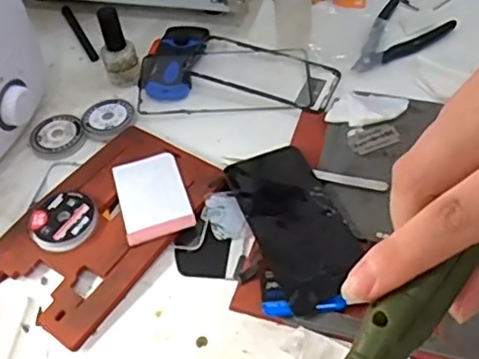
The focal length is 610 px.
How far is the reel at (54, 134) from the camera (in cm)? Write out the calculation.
Endpoints: (29, 137), (85, 137)
Actual size ~ 4.9 cm
Size in the image = 85 - 29 = 56 px
Distance = focal length * actual size / size in the image = 610 * 4.9 / 56 = 53.4 cm
